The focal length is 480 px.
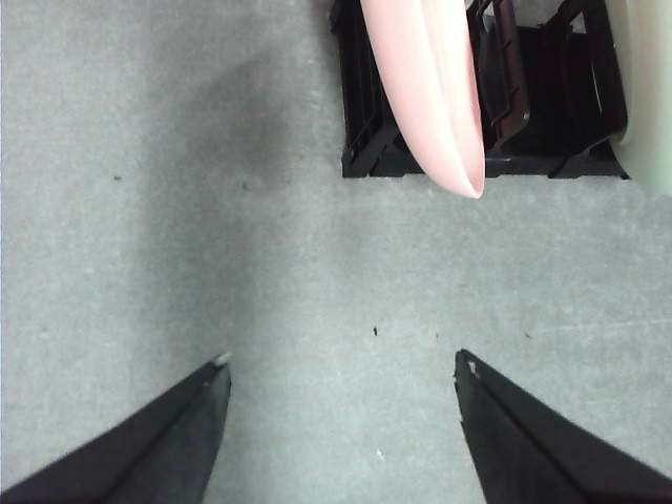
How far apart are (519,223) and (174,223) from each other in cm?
23.8

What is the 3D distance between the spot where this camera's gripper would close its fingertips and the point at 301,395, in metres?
0.176

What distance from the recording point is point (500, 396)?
9.6cm

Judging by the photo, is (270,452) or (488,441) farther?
(270,452)

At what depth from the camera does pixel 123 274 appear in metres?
0.276

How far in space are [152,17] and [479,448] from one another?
321mm

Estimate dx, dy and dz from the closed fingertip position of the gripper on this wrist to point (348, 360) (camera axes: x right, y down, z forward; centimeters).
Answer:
(0.2, 3.8, 17.6)

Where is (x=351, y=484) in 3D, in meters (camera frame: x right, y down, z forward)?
(0.004, 0.138, 0.285)

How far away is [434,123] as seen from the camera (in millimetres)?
198

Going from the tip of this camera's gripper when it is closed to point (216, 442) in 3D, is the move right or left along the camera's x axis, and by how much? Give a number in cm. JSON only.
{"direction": "left", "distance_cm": 3.1}

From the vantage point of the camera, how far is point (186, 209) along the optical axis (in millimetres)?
292

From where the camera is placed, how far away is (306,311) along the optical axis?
0.298 metres

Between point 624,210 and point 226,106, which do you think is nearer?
point 226,106

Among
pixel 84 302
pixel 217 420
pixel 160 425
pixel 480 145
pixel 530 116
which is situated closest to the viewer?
pixel 160 425

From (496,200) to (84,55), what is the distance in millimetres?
288

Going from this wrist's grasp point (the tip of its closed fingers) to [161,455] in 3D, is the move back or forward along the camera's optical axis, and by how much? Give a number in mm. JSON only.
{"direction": "back", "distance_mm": 37}

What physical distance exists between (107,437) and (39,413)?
0.212 metres

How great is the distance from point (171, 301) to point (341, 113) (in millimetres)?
168

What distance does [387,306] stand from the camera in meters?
0.312

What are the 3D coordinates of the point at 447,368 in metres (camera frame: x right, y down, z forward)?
(0.068, 0.076, 0.314)

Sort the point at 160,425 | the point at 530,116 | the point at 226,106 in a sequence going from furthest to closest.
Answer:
the point at 530,116 → the point at 226,106 → the point at 160,425

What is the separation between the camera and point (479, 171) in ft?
0.866

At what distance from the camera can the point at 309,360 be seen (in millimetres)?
293

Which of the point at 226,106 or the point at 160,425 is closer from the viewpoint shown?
the point at 160,425

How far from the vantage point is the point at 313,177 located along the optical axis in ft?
1.038

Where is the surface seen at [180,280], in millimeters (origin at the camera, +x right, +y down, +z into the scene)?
(-97, 17, 283)

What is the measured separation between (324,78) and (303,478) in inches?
10.20
